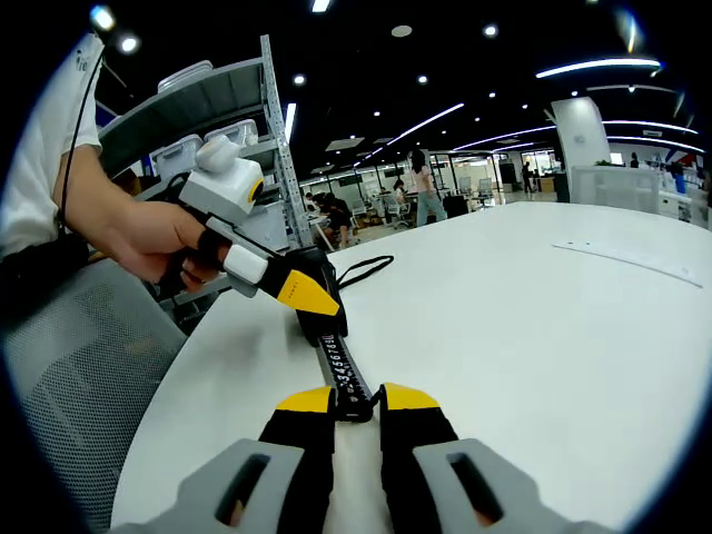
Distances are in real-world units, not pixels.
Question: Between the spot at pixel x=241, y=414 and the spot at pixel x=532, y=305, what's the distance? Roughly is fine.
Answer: 259 millimeters

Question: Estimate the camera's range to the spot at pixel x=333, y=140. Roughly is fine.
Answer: 4876 millimeters

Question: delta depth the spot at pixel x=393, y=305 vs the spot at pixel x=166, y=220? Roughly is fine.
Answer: 104 millimeters

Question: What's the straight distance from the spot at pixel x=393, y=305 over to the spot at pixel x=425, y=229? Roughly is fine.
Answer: 440 millimeters

